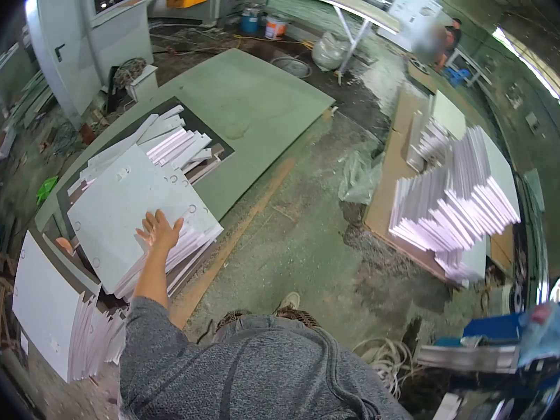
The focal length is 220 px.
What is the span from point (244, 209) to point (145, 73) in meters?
1.387

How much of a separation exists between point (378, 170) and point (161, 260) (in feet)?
4.763

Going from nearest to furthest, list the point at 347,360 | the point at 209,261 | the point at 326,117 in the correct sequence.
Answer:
the point at 347,360 < the point at 209,261 < the point at 326,117

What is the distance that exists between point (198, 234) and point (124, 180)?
30.6 cm

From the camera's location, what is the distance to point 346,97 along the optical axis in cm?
194.7

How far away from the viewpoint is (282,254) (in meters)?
1.253

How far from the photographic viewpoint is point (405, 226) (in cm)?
115.0

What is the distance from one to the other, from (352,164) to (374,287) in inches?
36.39

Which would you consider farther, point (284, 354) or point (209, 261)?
point (209, 261)

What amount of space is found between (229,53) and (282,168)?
108.0 centimetres

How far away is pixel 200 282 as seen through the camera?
3.617 feet

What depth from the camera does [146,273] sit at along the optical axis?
1.163ft

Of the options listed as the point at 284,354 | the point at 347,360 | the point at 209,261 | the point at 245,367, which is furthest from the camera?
the point at 209,261

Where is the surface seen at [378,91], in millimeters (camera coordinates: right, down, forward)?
(1161, -1400, 2087)

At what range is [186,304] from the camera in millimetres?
1031

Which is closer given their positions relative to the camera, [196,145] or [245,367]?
[245,367]

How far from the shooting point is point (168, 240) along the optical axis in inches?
18.32

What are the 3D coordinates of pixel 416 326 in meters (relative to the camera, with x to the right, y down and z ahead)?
(0.864, 0.752, 1.024)

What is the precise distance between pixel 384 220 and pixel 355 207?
0.862 ft

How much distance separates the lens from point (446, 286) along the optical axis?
4.298 ft

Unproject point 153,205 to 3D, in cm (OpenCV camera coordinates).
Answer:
(-36.6, -1.2, 54.7)

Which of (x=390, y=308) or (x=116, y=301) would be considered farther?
(x=390, y=308)

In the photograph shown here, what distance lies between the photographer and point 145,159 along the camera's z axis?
63.5 centimetres
